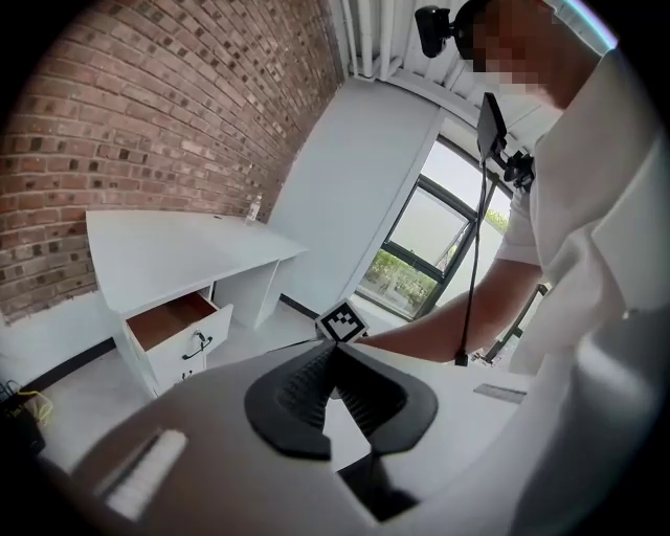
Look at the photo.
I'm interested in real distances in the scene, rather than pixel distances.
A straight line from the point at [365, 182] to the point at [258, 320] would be 155 cm long.
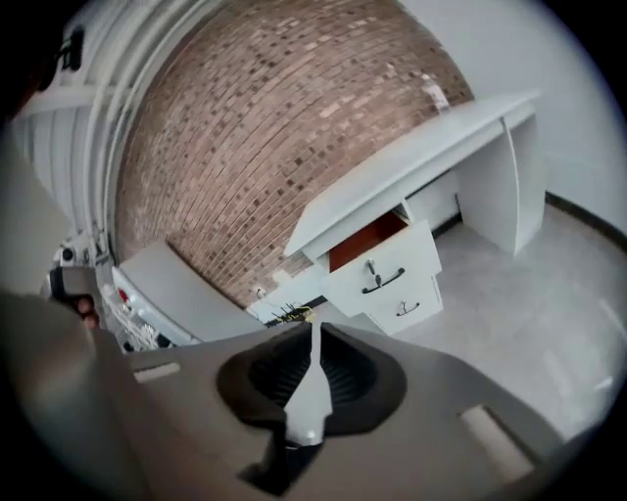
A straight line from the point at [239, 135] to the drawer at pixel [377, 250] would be 102 cm long.
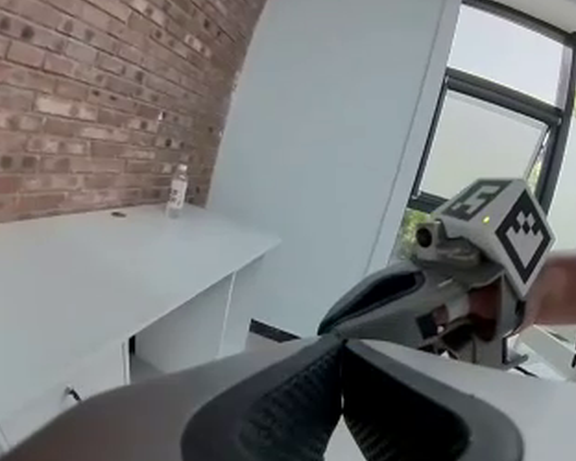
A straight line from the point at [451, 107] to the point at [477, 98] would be 20 cm long.
